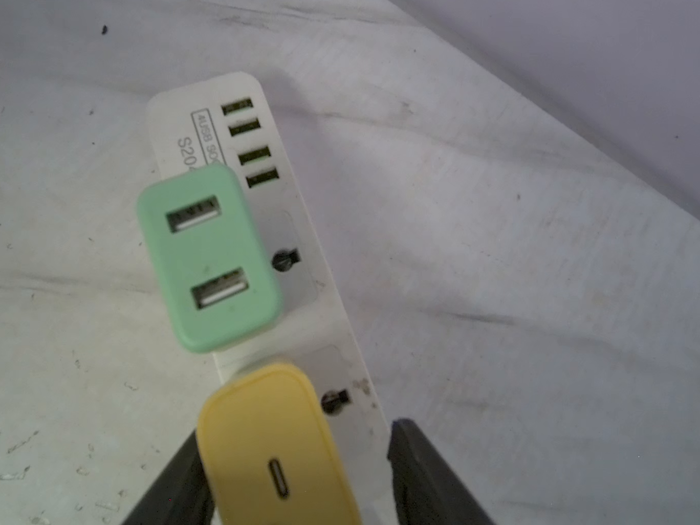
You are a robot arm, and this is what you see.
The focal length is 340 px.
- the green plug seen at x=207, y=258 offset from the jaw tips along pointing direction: 0.010 meters
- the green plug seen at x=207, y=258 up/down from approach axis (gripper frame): up by 0.049 meters
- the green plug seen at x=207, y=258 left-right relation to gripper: left
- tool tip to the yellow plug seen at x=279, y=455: 0.021 meters
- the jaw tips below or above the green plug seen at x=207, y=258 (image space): below
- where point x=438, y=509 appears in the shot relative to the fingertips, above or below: below
